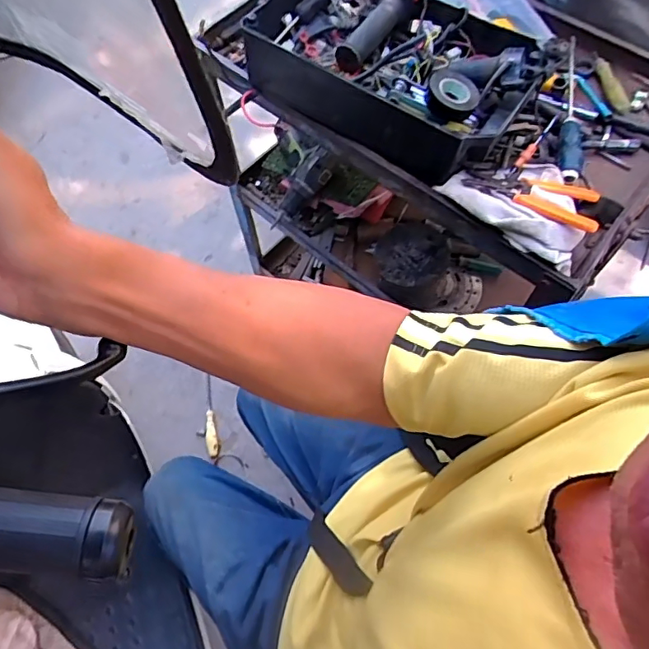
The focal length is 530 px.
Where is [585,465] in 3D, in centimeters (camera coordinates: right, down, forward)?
(12.4, 6.7, 25.1)

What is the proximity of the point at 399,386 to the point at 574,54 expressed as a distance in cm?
64.0

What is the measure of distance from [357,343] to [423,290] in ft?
1.701

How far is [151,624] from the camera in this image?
787 millimetres

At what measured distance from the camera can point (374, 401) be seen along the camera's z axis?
391 mm

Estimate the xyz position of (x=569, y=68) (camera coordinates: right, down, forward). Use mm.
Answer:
(349, -364, 750)

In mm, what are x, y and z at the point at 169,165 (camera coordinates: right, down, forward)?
(-431, -440, 1462)

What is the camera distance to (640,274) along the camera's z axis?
1.354 meters

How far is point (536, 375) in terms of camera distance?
31.4 centimetres

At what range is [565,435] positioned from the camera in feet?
0.935

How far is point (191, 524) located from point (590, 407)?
581 mm

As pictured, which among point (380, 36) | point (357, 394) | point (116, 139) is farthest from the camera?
point (116, 139)

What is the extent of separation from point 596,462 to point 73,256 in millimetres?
282

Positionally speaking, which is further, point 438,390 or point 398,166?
point 398,166

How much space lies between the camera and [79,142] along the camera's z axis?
1448 mm

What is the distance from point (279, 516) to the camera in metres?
0.727

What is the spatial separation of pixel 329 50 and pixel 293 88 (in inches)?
4.32

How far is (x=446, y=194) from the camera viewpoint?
61.3cm

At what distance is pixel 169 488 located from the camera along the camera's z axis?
29.82 inches

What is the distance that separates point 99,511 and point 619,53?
849 mm

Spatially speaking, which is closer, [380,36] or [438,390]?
[438,390]

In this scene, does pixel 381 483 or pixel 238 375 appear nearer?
pixel 238 375

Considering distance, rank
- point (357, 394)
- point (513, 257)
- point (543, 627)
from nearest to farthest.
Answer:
point (543, 627) < point (357, 394) < point (513, 257)
